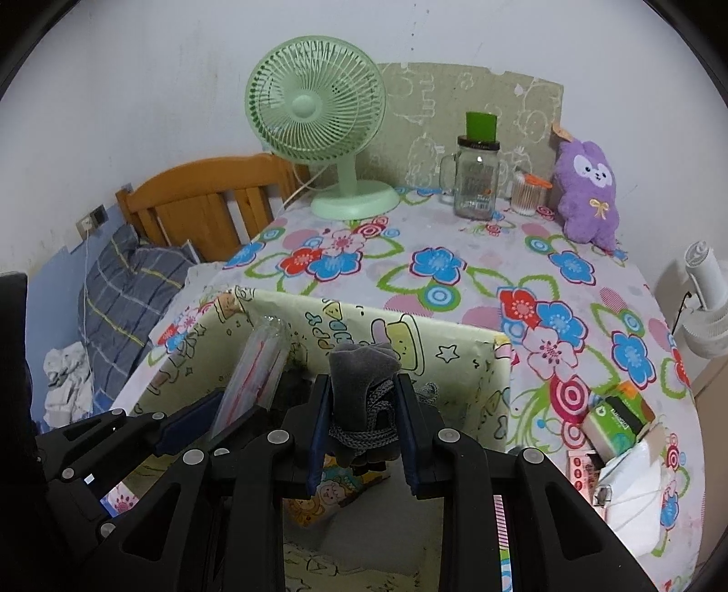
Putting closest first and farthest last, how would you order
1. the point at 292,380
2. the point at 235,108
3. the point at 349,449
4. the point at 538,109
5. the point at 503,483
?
the point at 503,483
the point at 349,449
the point at 292,380
the point at 538,109
the point at 235,108

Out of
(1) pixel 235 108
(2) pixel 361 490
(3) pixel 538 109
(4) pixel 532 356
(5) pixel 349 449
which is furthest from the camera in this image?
(1) pixel 235 108

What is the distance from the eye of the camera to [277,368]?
6.37 inches

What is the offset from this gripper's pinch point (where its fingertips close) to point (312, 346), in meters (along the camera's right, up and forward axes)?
(-0.035, 0.012, 0.065)

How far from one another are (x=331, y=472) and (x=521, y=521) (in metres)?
0.126

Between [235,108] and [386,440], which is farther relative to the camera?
[235,108]

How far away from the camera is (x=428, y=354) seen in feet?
0.526

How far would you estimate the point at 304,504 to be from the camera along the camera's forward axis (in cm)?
13.7

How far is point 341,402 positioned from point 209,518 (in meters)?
0.067

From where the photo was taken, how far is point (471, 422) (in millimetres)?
141

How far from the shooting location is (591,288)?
0.953 ft

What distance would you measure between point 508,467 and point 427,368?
101mm

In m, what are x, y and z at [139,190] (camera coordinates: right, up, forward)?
(-0.852, 0.467, 0.745)

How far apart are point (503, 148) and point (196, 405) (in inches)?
24.38

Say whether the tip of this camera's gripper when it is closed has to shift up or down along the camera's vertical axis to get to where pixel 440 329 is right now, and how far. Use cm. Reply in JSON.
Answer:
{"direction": "up", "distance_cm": 2.7}

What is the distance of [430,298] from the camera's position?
0.308 metres

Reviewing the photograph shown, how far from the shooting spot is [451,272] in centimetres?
33.8

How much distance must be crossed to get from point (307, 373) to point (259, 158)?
58.5cm

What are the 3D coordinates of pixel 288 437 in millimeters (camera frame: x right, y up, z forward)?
(-22, -38, 77)

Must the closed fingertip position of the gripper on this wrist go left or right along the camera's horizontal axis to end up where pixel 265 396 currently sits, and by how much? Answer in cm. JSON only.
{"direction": "left", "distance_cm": 5.7}

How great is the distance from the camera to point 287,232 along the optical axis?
0.459m

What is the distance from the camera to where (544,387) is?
20.9cm

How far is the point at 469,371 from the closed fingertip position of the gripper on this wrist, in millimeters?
71

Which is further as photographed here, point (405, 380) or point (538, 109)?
point (538, 109)

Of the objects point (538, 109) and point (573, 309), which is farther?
point (538, 109)

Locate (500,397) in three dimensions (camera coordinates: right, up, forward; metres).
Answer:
(0.064, -0.039, 0.114)

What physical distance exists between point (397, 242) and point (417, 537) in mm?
361
